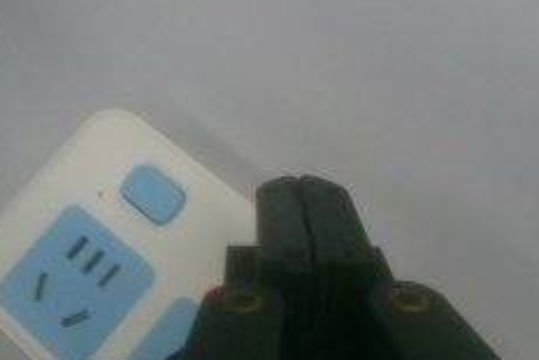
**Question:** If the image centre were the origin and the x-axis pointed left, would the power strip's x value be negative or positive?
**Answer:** Positive

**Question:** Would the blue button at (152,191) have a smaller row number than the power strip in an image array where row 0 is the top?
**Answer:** Yes

